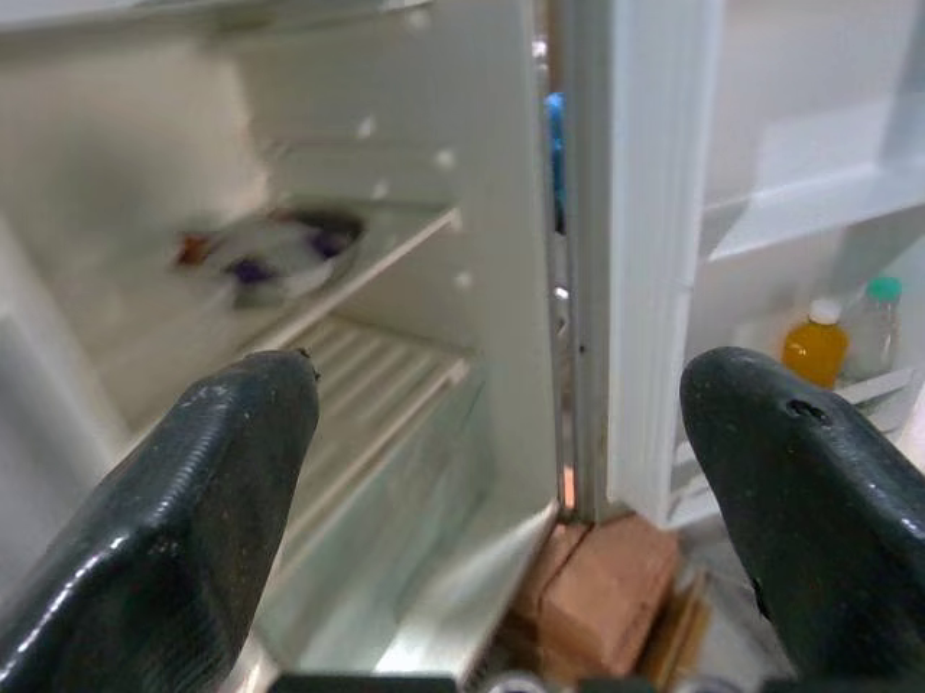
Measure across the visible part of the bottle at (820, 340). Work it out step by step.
Physical size: about 6.4 cm
Endpoints: (791, 330), (846, 350)
Size in pixels = sqrt((846 - 791)^2 + (350 - 330)^2) = 59 px
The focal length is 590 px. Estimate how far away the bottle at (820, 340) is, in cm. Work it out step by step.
Depth = focal length * physical size / size in pixels = 590 * 6.4 / 59 = 64.0 cm
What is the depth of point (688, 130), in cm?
41.7
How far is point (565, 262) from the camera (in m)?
0.56
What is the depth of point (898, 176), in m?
0.58
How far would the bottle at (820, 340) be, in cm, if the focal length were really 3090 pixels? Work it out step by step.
Depth = focal length * physical size / size in pixels = 3090 * 6.4 / 59 = 335.2 cm
